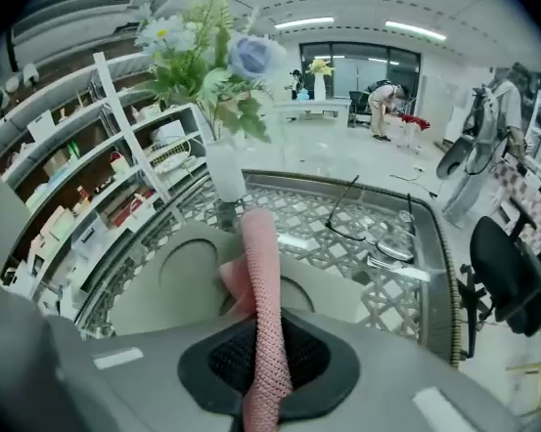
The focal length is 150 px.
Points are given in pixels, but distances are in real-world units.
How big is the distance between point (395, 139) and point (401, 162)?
1507 millimetres

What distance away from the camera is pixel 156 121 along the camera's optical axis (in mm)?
1741

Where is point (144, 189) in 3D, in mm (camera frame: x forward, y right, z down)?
(1640, -1676, -398)

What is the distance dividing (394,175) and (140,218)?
9.882ft

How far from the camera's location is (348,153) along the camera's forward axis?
2085 mm

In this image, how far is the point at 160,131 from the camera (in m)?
1.52

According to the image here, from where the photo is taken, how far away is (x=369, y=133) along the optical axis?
2.94 metres

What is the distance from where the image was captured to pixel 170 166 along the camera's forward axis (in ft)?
4.42

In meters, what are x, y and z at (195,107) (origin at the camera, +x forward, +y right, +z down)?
(1.778, -1.070, -1.584)

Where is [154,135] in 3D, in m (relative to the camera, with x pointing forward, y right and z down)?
(1.604, -1.556, -1.125)

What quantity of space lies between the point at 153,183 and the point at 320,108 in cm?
193.1

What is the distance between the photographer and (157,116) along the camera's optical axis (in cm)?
138.9

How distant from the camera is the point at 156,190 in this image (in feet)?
5.33

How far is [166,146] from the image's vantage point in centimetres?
167.1

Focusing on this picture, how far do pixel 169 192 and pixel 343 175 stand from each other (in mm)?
2305

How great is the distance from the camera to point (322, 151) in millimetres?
2130

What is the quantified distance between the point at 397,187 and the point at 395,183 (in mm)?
90

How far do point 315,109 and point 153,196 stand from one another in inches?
78.04
